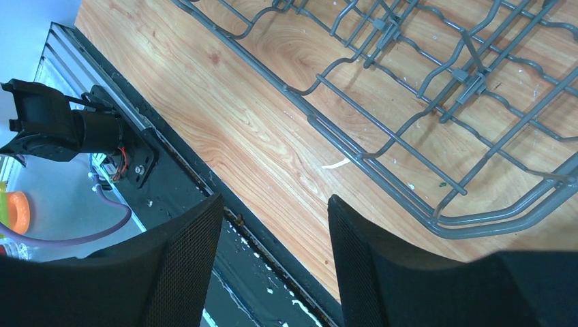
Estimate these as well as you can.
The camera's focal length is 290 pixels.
- As seen in the photo, which lies farther from the camera: the spot at (487, 293) or the spot at (79, 246)?
- the spot at (79, 246)
- Range to the spot at (492, 139)?
- 23.1 cm
- Checking: how far is the spot at (537, 154) from my camera right now?
- 21.8 cm
- If you stretched a string from the spot at (259, 137) straight to the spot at (492, 139), how long would it be?
- 22.4 cm
- Is it the spot at (30, 79) or the spot at (259, 137) that's closer to the camera?
- the spot at (259, 137)
- Work out how far the spot at (71, 48) is from the camera's viewpoint.
- 54.3 cm
